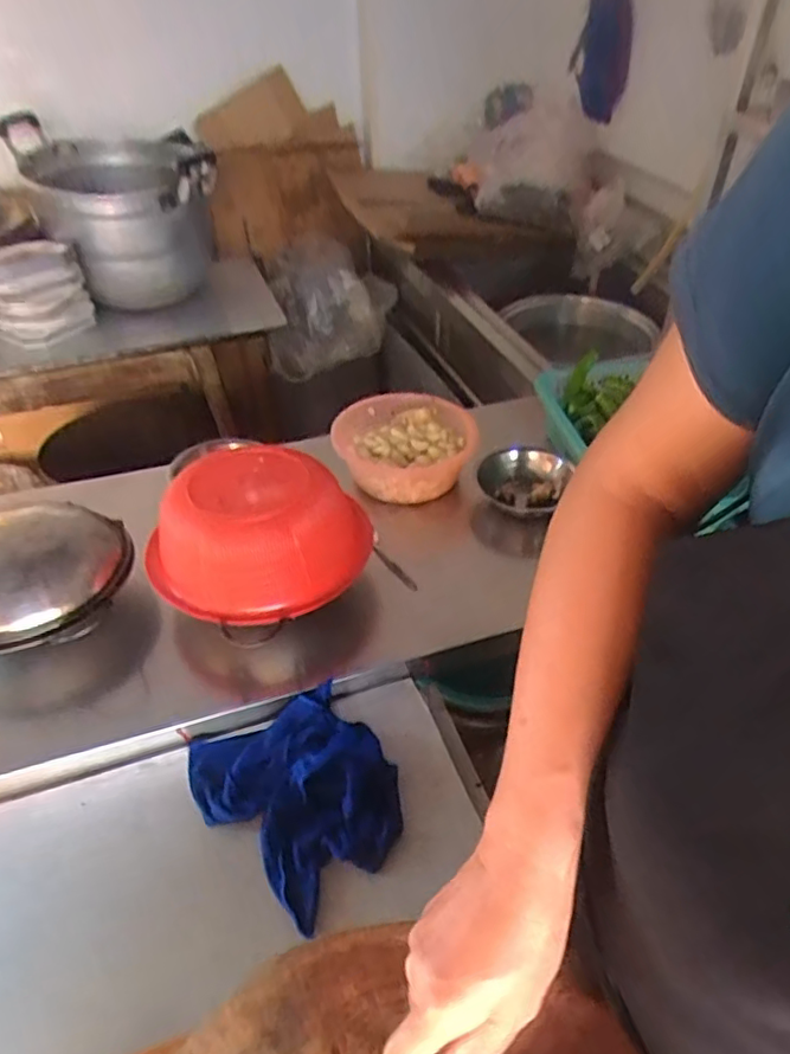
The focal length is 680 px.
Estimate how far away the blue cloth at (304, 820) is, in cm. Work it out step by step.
Edge pixels: (188, 751), (319, 907)
Real span ≈ 20.2 cm
Span in pixels = √((319 - 188)² + (907 - 751)²) = 204 px
Distance from the camera = focal length · real span / span in pixels = 680 · 20.2 / 204 = 67.3 cm
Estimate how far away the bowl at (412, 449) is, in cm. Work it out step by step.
Edge pixels: (330, 441), (478, 441)
Real span ≈ 21.5 cm
Span in pixels = 478 - 330 = 148 px
Distance from the camera = focal length · real span / span in pixels = 680 · 21.5 / 148 = 98.8 cm
